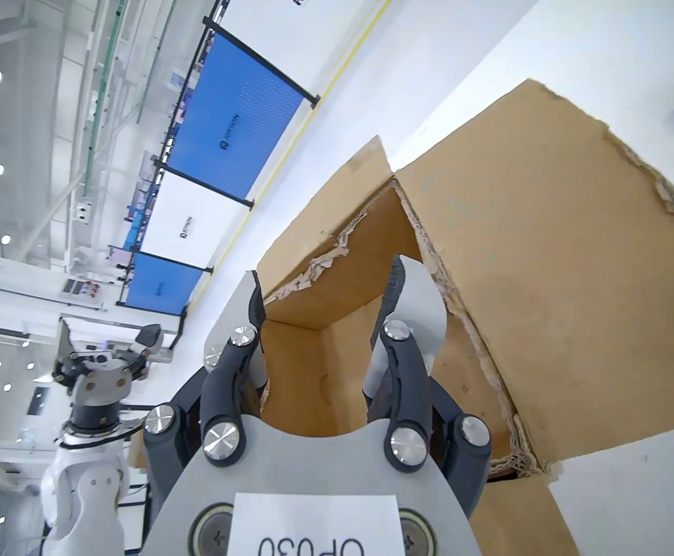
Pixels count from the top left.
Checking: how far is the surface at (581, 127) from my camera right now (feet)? 0.5ft.
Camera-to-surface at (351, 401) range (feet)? 1.3ft.
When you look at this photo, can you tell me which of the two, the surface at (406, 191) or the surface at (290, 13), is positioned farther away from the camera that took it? The surface at (290, 13).
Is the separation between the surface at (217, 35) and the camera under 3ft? No.
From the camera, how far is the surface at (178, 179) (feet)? 9.1ft.
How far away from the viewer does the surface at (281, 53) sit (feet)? 7.3ft.
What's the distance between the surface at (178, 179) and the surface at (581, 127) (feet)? 10.9ft.
